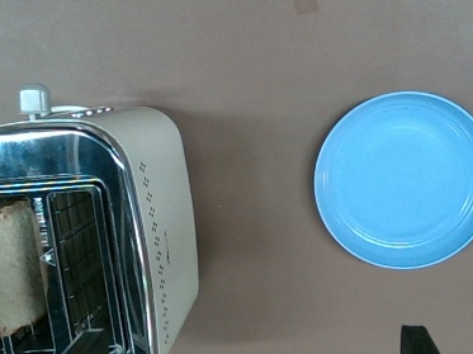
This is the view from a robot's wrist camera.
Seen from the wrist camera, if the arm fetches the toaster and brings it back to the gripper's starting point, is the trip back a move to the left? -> no
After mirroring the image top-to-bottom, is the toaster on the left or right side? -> left
